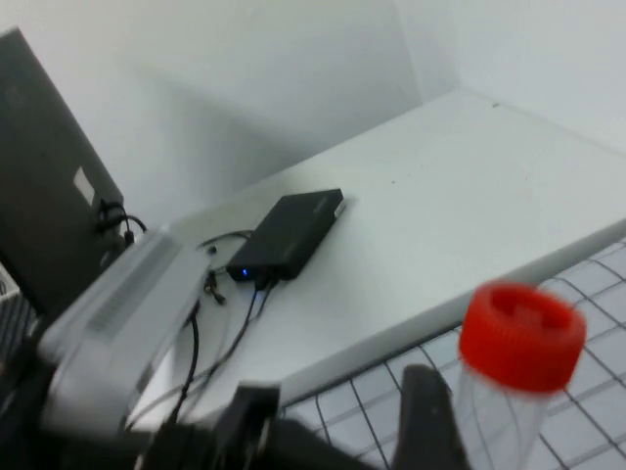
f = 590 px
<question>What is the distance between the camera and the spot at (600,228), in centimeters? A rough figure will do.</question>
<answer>It's about 66 cm away.</answer>
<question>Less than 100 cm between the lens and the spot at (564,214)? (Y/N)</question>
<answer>Y</answer>
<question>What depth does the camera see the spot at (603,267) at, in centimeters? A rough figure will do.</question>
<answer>It's 59 cm away.</answer>
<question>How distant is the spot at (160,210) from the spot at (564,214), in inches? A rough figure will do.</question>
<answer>35 in</answer>
